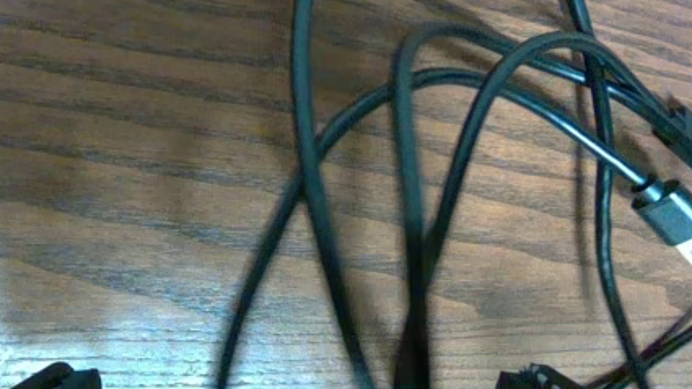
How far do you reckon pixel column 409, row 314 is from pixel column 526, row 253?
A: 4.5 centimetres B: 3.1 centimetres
A
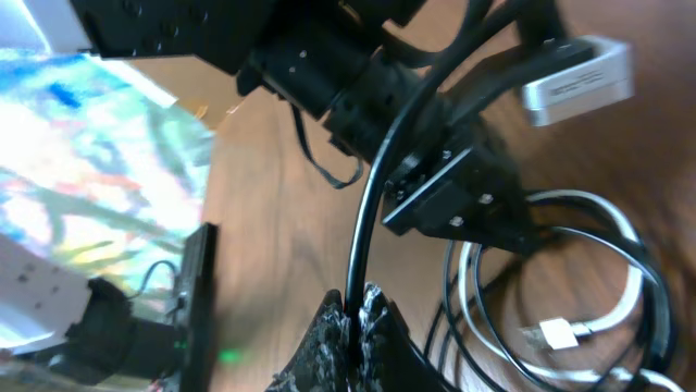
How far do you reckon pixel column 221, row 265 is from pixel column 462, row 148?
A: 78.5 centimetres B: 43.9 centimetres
B
